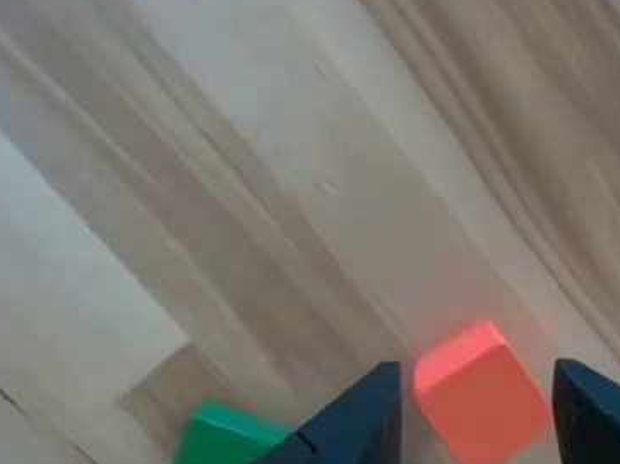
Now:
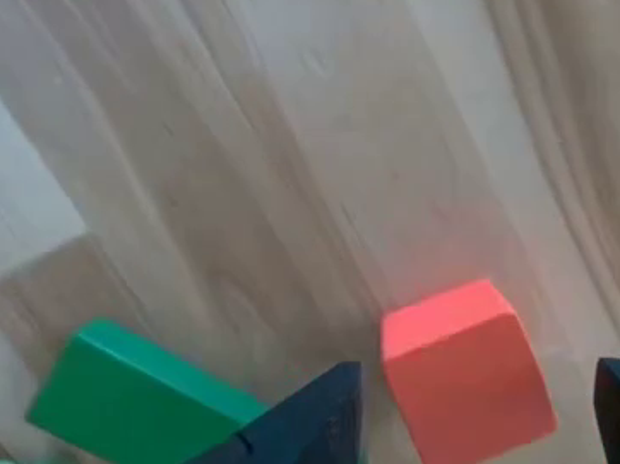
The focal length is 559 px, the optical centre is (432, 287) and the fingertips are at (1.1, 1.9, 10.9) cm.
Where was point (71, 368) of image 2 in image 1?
[192, 441]
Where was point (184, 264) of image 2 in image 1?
[260, 351]
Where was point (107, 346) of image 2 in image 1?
[216, 421]
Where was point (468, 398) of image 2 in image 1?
[481, 409]
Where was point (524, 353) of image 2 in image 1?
[519, 371]
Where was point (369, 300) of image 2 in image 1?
[402, 352]
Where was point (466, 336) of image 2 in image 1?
[472, 366]
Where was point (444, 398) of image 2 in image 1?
[464, 412]
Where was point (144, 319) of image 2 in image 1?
[239, 396]
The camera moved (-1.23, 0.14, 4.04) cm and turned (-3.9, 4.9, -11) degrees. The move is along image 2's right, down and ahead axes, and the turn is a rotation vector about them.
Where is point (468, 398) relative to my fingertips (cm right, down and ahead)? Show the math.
Match in image 1: (481, 409)
Lens distortion: small
Without the rotation = (481, 409) rotated by (3.9, -4.9, 11) degrees = (413, 372)
Shift in x = 413 − 468 = -55 px
Pixels from centre = 413 − 432 = -19 px
Depth = (focal length × move right − pixels from centre × move ahead) ÷ shift = (559 × (-1.23) − (-19) × 4.04) ÷ (-55) = (-687.57 − (-76.76)) ÷ (-55) = -610.81 ÷ (-55) = 11.1 cm
Right of the camera = (x − centre x) × depth ÷ focal length = (468 − 432) × 11.1 ÷ 559 = 0.7 cm
Down from the camera = (y − centre y) × depth ÷ focal length = (398 − 287) × 11.1 ÷ 559 = 2.2 cm
Offset = (right, down, depth) − fingertips = (0.7, 2.2, 11.1) − (1.1, 1.9, 10.9) = (-0.4, 0.3, 0.2) cm
Is that point where the fingertips would close? yes
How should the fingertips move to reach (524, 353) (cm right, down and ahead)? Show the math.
Match in image 1: (519, 371)
Lens distortion: small
Without the rotation = (519, 371) rotated by (3.9, -4.9, 11) degrees = (457, 342)
Shift in x = 457 − 524 = -67 px
Pixels from centre = 457 − 432 = 25 px
Depth = (focal length × move right − pixels from centre × move ahead) ÷ shift = (559 × (-1.23) − 25 × 4.04) ÷ (-67) = (-687.57 − 101) ÷ (-67) = -788.57 ÷ (-67) = 11.8 cm
Right of the camera = (x − centre x) × depth ÷ focal length = (524 − 432) × 11.8 ÷ 559 = 1.9 cm
Down from the camera = (y − centre y) × depth ÷ focal length = (353 − 287) × 11.8 ÷ 559 = 1.4 cm
Offset = (right, down, depth) − fingertips = (1.9, 1.4, 11.8) − (1.1, 1.9, 10.9) = (0.8, -0.5, 0.9) cm
Is that point where the fingertips would close? maybe
